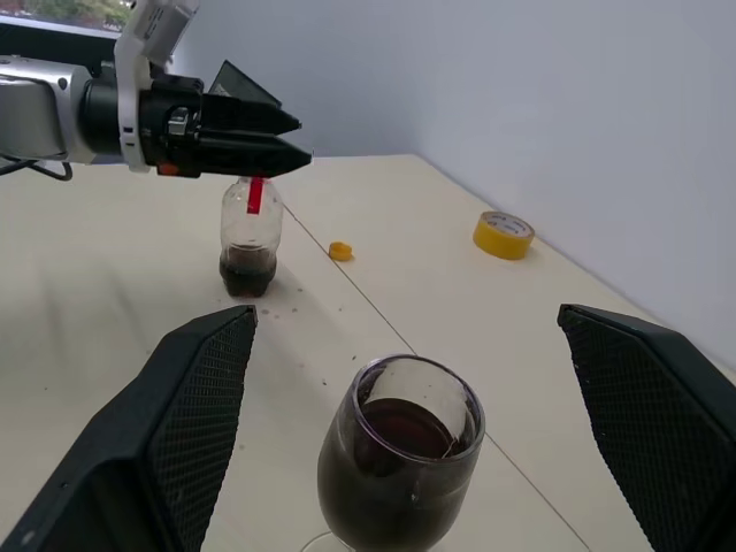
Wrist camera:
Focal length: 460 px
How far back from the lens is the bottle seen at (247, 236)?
Around 0.46 meters.
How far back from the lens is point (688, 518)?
Around 0.06 meters.
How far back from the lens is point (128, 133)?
Around 0.29 meters.
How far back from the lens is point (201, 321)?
Around 0.08 meters.
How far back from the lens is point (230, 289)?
Around 0.49 meters.
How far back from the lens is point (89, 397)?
Around 0.35 meters.
